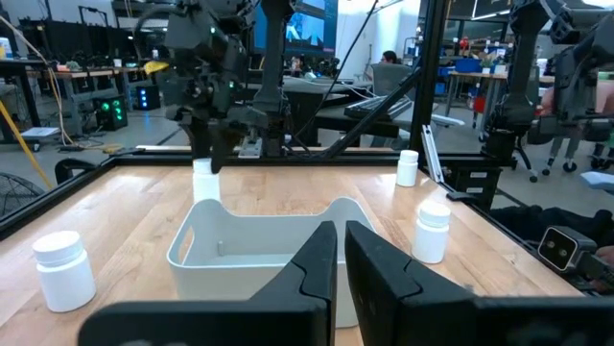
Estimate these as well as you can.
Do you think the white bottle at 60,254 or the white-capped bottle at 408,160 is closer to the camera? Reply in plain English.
Looks like the white bottle.
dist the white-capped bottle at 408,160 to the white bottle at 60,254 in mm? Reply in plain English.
Around 576 mm, point to point.
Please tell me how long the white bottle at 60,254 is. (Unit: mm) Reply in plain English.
Probably 78 mm.
